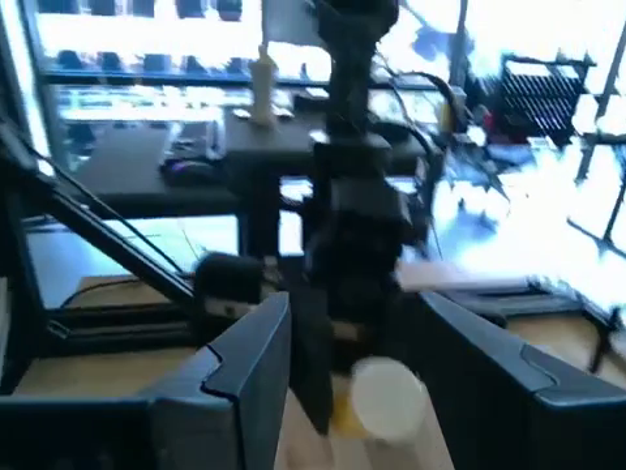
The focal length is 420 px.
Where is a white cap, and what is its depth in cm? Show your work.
Pixel: (390, 397)
Edges: (380, 438), (395, 360)
Size in pixels = √((395 − 380)² + (438 − 360)²) = 79 px
True size ≈ 2.7 cm
Depth = focal length × true size ÷ size in pixels = 420 × 2.7 ÷ 79 = 14.4 cm
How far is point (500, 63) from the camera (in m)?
2.005
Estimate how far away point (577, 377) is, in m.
0.063
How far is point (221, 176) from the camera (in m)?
0.855
